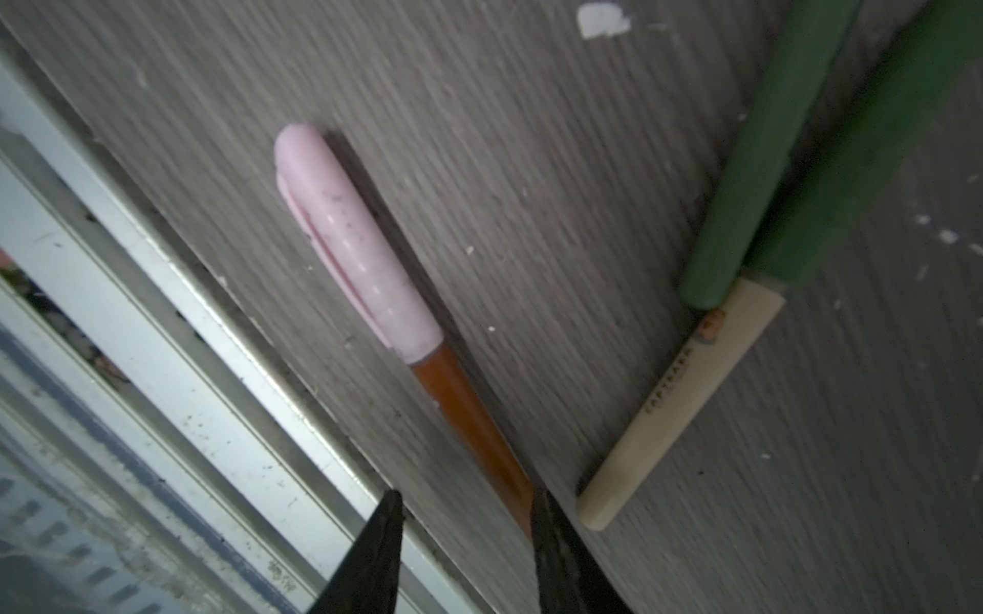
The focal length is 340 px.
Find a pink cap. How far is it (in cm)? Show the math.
Position in the image: (329, 210)
Opposite edges: (322, 262), (378, 228)
Size in pixels = √((378 - 322)² + (262 - 228)²) = 66 px
True size ≈ 1.6 cm
Distance from the camera = focal length × true size / size in pixels = 340 × 1.6 / 66 = 8.2 cm
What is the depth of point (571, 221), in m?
0.09
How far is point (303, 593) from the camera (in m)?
0.13
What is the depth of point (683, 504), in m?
0.11
